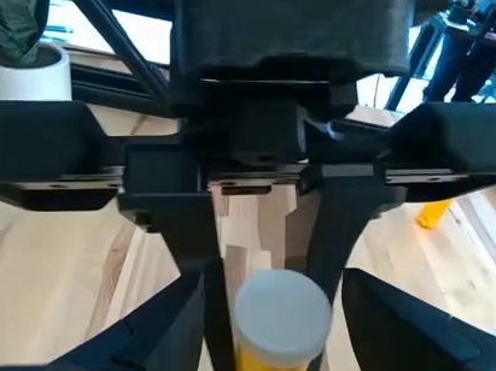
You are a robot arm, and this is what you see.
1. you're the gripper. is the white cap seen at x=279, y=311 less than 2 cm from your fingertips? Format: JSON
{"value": true}
